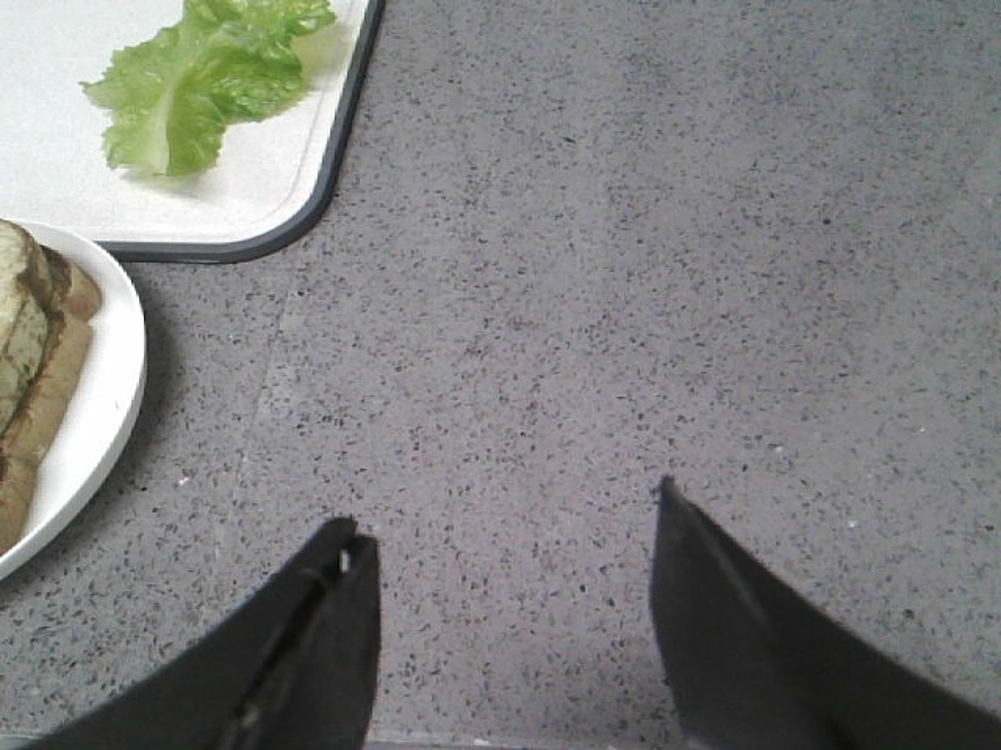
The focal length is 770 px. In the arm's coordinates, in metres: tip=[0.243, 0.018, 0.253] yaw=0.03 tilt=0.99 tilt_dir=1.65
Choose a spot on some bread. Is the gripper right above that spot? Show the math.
Bread: pixel (50, 300)
Going straight down, the gripper lands at: (553, 748)
Gap right in the image ≈ -0.192 m
Gap up in the image ≈ 0.162 m
Image right, in the arm's axes = (cos(yaw), sin(yaw)) = (cos(0.03), sin(0.03)) = (1.000, 0.030)
Image up, in the arm's axes = (-sin(yaw), cos(yaw)) = (-0.030, 1.000)
Move = gap right * image right + gap up * image up = -0.192 * (1.000, 0.030) + 0.162 * (-0.030, 1.000) = (-0.197, 0.156) m
Target = tip + move = (0.243, 0.018) + (-0.197, 0.156) = (0.046, 0.174) m
Length of the move = sqrt((-0.197)^2 + 0.156^2) = 0.251 m
Lined up (within 0.02 m)? 0.251 >= 0.02, so no
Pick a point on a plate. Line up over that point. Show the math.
Plate: pixel (102, 410)
Going straight down, the gripper lands at: (553, 748)
Gap right in the image ≈ -0.169 m
Gap up in the image ≈ 0.121 m
Image right, in the arm's axes = (cos(yaw), sin(yaw)) = (cos(0.03), sin(0.03)) = (1.000, 0.030)
Image up, in the arm's axes = (-sin(yaw), cos(yaw)) = (-0.030, 1.000)
Move = gap right * image right + gap up * image up = -0.169 * (1.000, 0.030) + 0.121 * (-0.030, 1.000) = (-0.173, 0.116) m
Target = tip + move = (0.243, 0.018) + (-0.173, 0.116) = (0.070, 0.134) m
Length of the move = sqrt((-0.173)^2 + 0.116^2) = 0.208 m
Lined up before the move (within 0.02 m)? 0.208 >= 0.02, so no
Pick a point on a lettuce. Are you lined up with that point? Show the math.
Lettuce: pixel (224, 66)
Going straight down, the gripper lands at: (553, 748)
Gap right in the image ≈ -0.151 m
Gap up in the image ≈ 0.313 m
Image right, in the arm's axes = (cos(yaw), sin(yaw)) = (cos(0.03), sin(0.03)) = (1.000, 0.030)
Image up, in the arm's axes = (-sin(yaw), cos(yaw)) = (-0.030, 1.000)
Move = gap right * image right + gap up * image up = -0.151 * (1.000, 0.030) + 0.313 * (-0.030, 1.000) = (-0.160, 0.308) m
Target = tip + move = (0.243, 0.018) + (-0.160, 0.308) = (0.083, 0.326) m
Length of the move = sqrt((-0.160)^2 + 0.308^2) = 0.347 m
Lined up (within 0.02 m)? 0.347 >= 0.02, so no
